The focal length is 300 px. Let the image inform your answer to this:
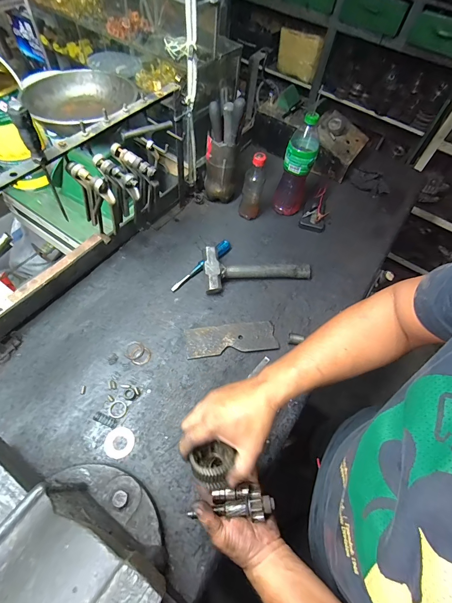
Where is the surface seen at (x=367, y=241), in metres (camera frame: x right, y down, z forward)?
(0.411, -0.174, 0.884)

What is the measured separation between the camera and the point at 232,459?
417 mm

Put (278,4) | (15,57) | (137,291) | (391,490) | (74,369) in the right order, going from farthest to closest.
1. (278,4)
2. (15,57)
3. (137,291)
4. (74,369)
5. (391,490)

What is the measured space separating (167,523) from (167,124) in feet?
2.303

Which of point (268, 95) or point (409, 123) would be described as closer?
point (268, 95)

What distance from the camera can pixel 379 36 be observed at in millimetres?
1329

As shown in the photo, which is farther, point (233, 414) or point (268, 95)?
point (268, 95)

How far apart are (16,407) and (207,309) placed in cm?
42.7

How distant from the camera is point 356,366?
1.411 feet

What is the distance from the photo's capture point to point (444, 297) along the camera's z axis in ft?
1.084

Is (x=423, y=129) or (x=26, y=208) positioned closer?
(x=26, y=208)

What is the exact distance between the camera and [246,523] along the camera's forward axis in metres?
0.437

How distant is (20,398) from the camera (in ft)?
1.952

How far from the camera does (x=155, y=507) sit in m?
0.500

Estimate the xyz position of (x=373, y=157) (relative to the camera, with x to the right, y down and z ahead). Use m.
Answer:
(0.545, -0.533, 1.119)

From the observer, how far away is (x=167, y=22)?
0.772 m

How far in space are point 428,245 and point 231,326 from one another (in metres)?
1.506

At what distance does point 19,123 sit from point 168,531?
2.110 ft

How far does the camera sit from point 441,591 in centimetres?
22.2

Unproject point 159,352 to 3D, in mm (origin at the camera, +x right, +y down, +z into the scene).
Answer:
(-144, 110, 663)

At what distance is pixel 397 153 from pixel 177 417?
6.024ft

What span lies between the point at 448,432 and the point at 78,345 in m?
0.648

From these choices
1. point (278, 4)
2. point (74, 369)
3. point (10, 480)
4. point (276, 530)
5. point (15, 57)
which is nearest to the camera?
point (10, 480)
